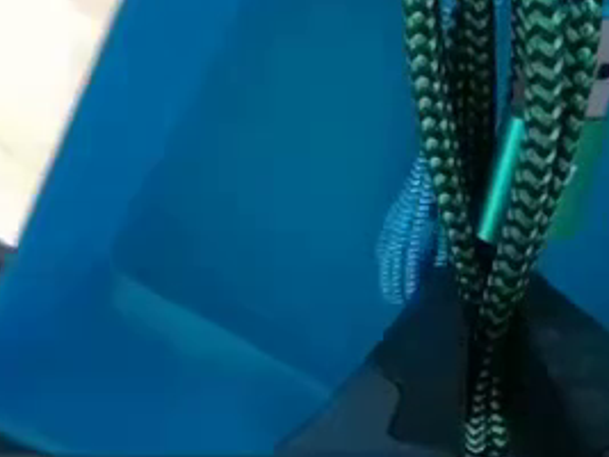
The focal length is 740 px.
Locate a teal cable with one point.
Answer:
(416, 222)

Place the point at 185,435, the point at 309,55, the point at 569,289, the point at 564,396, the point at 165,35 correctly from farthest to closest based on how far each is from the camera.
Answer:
the point at 185,435 > the point at 569,289 > the point at 309,55 > the point at 165,35 > the point at 564,396

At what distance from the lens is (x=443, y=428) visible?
0.204 feet

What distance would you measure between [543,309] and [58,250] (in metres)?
0.17

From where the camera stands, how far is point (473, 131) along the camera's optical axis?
3.58 inches

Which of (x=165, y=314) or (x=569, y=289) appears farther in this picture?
(x=165, y=314)

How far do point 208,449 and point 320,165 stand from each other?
0.10 m

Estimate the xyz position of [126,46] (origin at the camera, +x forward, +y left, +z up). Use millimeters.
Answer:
(170, 39, 41)

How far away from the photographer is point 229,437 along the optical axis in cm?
26.9

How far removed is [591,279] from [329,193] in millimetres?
91

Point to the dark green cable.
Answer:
(500, 30)

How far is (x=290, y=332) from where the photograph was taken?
0.28 m

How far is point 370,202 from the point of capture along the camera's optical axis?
23.9cm

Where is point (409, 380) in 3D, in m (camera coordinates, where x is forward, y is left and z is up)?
(0.070, -0.010, -0.014)

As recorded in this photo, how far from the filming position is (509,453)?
9.1 centimetres

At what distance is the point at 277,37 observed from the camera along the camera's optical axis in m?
0.22

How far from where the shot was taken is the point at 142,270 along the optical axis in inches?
11.00

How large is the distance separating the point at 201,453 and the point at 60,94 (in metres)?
0.13

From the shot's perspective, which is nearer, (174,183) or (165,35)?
(165,35)
